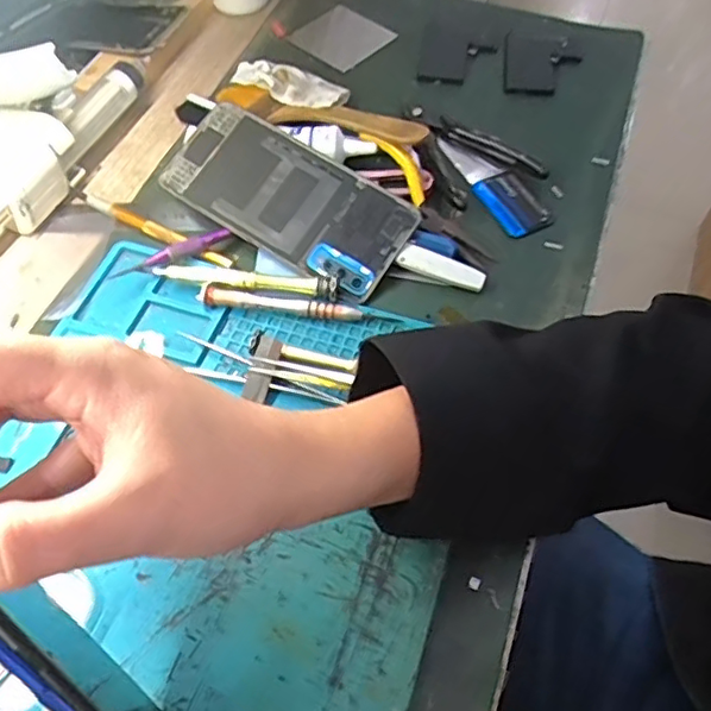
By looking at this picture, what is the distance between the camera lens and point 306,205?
0.42 m

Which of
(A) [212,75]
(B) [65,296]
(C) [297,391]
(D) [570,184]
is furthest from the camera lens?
(A) [212,75]

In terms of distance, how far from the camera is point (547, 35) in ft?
1.83

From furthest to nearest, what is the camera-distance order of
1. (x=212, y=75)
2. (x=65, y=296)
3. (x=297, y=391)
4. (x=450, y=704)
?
(x=212, y=75)
(x=65, y=296)
(x=297, y=391)
(x=450, y=704)

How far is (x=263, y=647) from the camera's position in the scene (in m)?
0.30

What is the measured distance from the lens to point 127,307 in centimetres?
40.1

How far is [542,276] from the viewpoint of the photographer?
0.41m

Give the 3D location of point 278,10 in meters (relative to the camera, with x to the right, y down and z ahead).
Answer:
(-0.067, -0.300, 0.580)

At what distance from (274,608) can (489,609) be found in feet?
0.33

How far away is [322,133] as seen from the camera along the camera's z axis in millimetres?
450

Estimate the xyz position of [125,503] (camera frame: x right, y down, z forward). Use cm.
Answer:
(-6.5, 4.2, 18.9)

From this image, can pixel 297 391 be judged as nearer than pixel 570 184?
Yes

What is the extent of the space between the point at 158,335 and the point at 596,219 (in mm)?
289

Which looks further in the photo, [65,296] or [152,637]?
[65,296]

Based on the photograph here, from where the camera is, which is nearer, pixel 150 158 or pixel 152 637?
pixel 152 637

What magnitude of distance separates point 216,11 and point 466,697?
1.844 ft

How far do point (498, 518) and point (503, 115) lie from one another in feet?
1.10

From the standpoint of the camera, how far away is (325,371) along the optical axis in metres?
0.36

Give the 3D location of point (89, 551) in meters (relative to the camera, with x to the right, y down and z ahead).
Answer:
(-0.073, 0.053, 0.182)

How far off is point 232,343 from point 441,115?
0.818 feet

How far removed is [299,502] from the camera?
0.723ft

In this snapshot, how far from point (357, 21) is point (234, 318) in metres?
0.33

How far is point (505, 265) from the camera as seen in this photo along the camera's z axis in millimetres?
420
